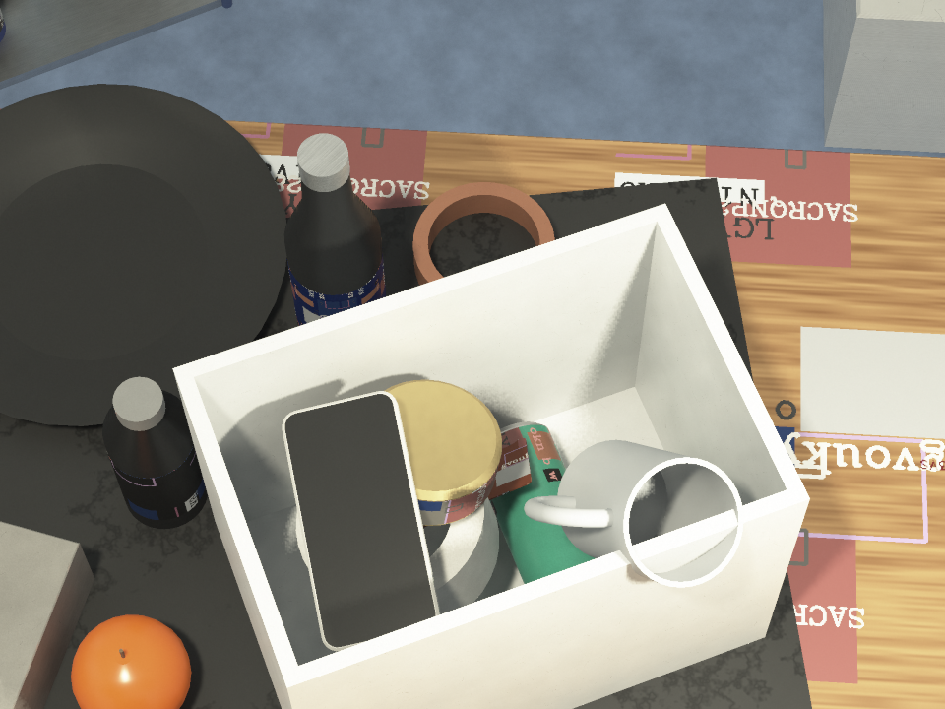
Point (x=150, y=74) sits 2.7 meters from the camera.
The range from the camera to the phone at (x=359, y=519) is 1.3 meters.
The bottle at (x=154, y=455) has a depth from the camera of 1.4 meters.
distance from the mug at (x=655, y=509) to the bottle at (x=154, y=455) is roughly 0.3 meters
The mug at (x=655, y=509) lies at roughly 1.3 meters from the camera.
